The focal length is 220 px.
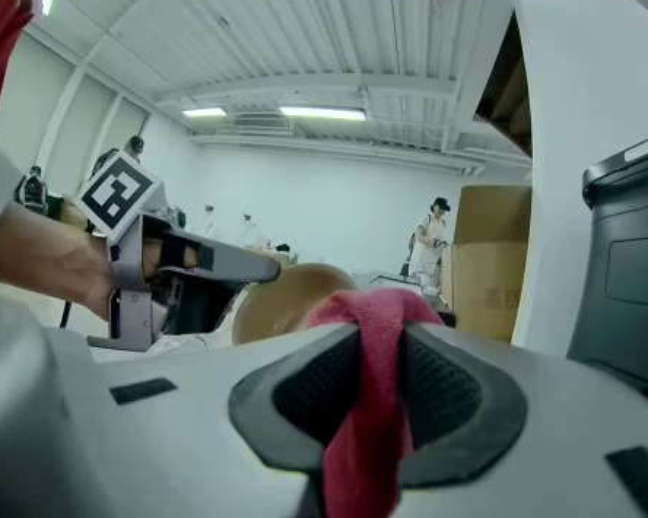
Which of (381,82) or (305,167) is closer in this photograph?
(381,82)

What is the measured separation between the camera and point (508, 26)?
0.69 m

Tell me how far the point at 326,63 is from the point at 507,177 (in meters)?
3.24

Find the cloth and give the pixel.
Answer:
(368, 425)

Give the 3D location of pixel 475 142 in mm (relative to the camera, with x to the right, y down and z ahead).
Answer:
(2043, -1582, 2274)

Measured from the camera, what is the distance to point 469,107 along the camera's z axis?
160.8 cm

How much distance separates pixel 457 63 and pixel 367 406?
2.64 m

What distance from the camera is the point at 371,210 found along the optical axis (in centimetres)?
359.5

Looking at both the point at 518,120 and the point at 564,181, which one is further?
the point at 518,120

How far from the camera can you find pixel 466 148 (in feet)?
7.98

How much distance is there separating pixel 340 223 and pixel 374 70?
2.42 meters

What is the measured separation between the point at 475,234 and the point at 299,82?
2.86 meters

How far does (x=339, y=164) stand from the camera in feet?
12.46

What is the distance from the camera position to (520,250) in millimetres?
679

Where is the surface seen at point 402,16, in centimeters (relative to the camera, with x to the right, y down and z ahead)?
(53.0, -203.0, 109.5)

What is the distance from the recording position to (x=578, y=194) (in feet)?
1.34

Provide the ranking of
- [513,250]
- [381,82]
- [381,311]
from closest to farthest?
[381,311]
[513,250]
[381,82]

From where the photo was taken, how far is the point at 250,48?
2037 millimetres

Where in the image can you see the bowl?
(280,291)
